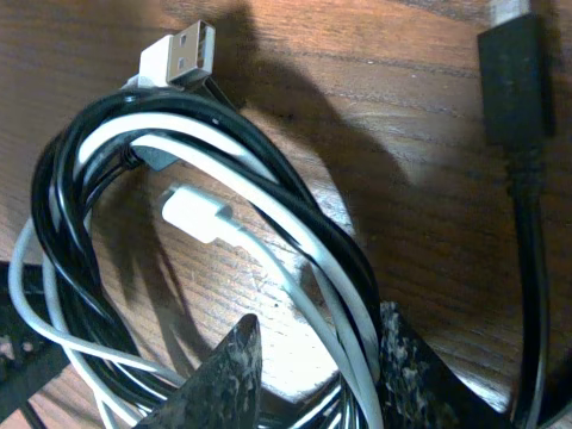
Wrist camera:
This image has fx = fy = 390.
extra camera distance point 109,137 compared to point 284,197: 0.02 m.
point 316,61 observed depth: 0.09 m.
estimated depth of point 375,257: 0.09 m.
distance from camera to point 474,384: 0.09 m.
